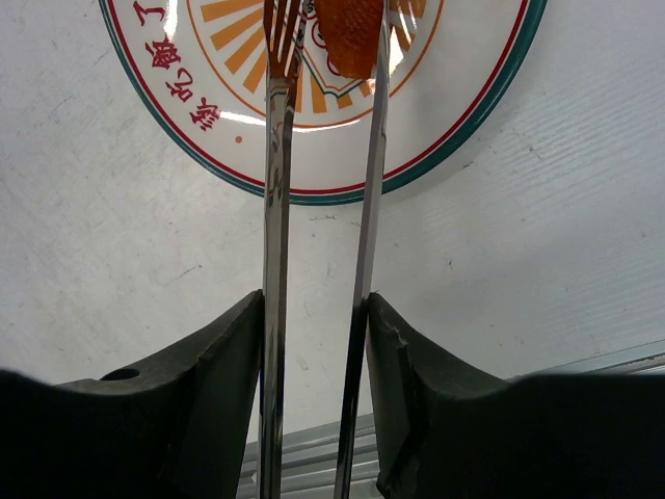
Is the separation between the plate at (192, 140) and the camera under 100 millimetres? No.
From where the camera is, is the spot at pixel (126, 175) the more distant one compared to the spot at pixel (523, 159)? Yes.
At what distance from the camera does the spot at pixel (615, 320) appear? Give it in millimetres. 211 millimetres.
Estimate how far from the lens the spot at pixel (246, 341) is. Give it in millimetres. 112 millimetres.
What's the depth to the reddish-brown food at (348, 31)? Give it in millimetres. 173 millimetres.
